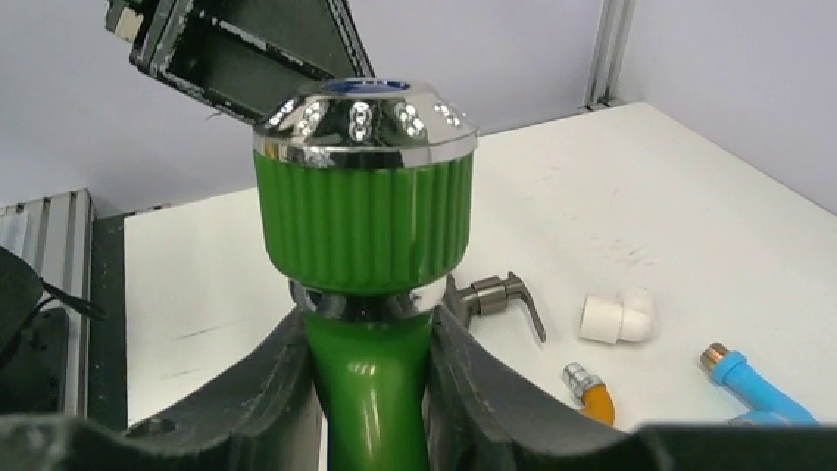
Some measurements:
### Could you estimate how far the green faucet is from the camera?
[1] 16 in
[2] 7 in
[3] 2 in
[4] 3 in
[4]

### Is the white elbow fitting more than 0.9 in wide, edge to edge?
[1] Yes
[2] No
[1]

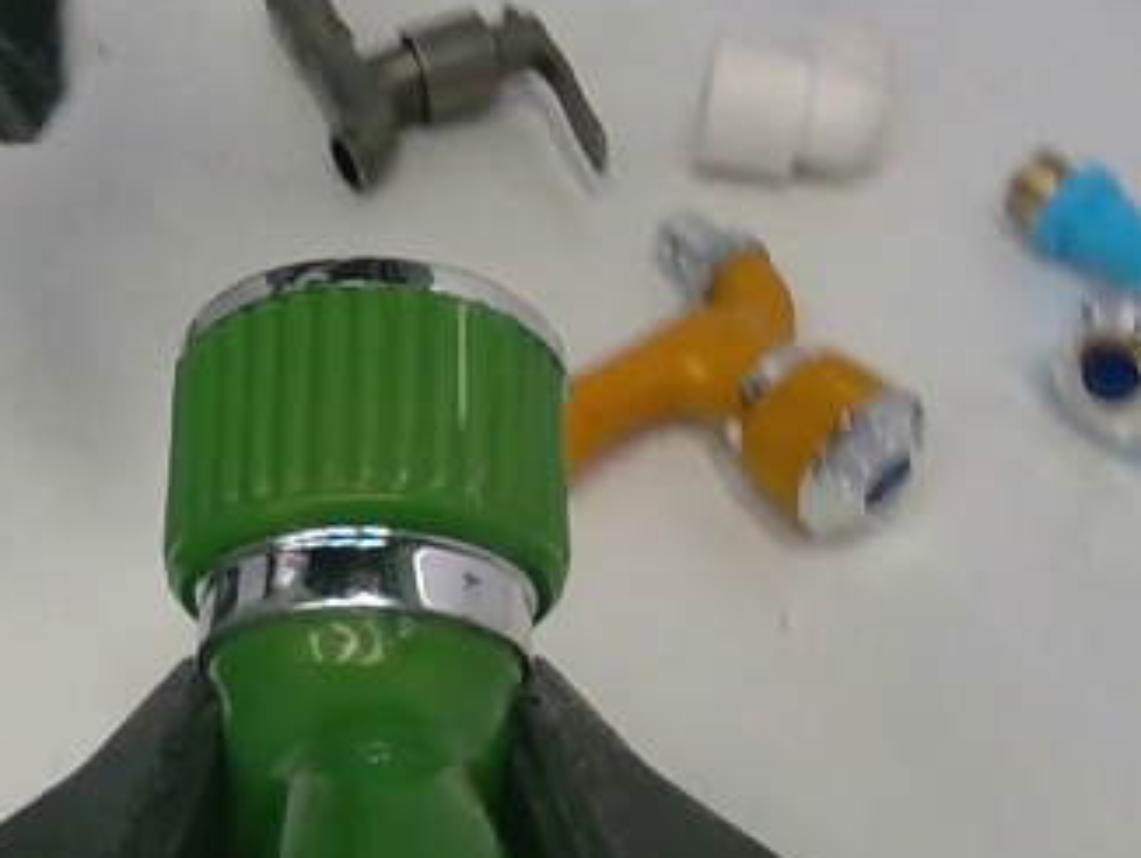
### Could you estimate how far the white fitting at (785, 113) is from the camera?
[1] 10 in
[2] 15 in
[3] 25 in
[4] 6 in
[2]

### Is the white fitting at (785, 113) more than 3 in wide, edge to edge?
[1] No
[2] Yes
[1]

